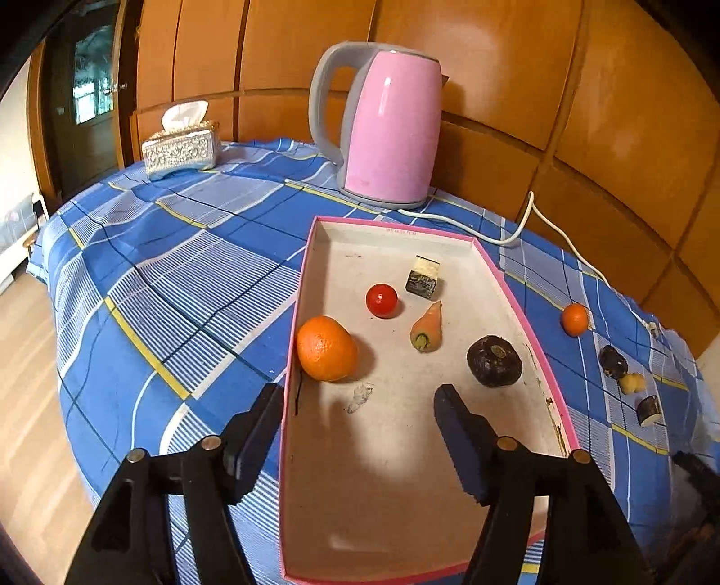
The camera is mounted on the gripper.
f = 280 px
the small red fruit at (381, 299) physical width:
2.5 cm
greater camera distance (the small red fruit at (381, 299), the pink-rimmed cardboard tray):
the small red fruit
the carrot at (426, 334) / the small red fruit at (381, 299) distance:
4.4 cm
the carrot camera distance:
19.3 cm
